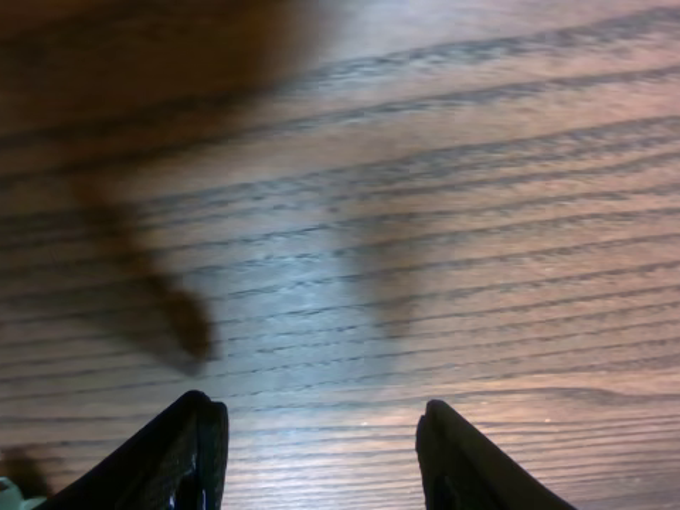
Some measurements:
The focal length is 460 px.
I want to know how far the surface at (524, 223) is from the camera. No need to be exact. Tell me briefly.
Estimated at 0.09m.
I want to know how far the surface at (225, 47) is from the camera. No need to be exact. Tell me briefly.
Estimated at 0.06m.
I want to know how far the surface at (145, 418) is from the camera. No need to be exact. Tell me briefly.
Estimated at 0.11m.
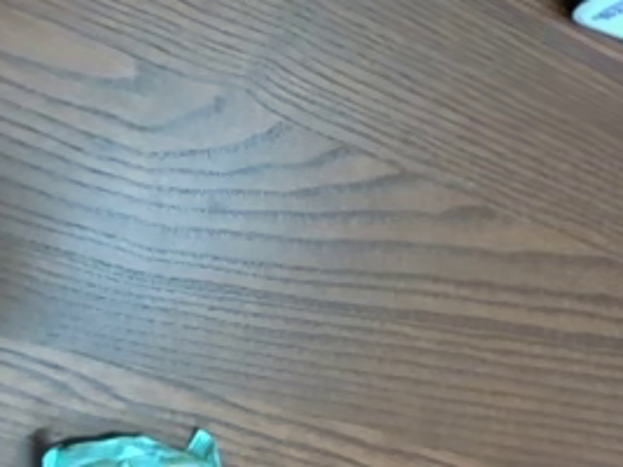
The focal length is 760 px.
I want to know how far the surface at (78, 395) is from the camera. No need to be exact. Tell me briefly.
Estimated at 0.30m.
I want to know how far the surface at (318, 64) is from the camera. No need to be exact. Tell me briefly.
Estimated at 0.34m.
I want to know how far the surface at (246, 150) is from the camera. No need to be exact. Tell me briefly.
Estimated at 0.33m.
